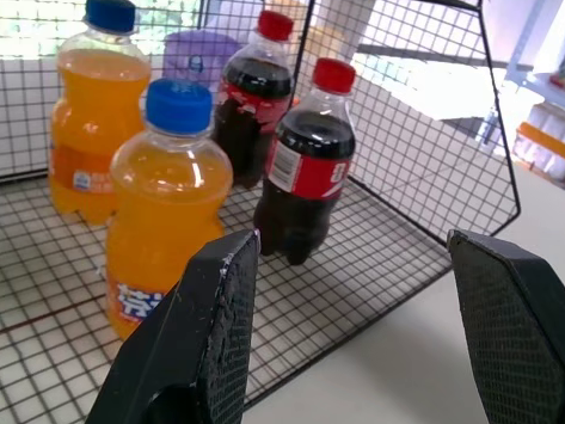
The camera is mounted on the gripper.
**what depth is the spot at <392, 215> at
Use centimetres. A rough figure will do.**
46 centimeters.

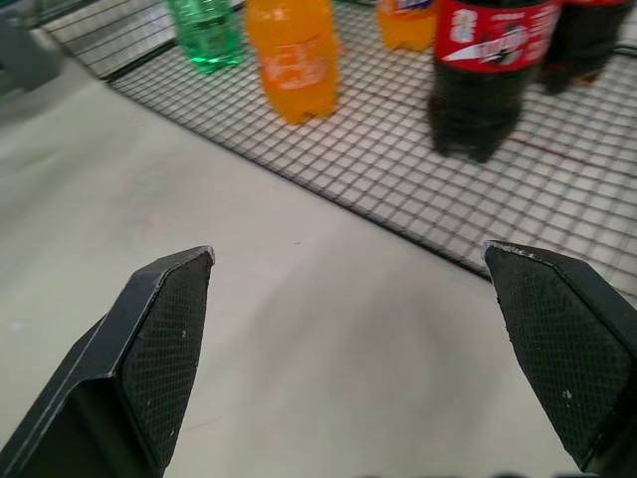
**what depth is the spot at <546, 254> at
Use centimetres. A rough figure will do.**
8 centimeters.

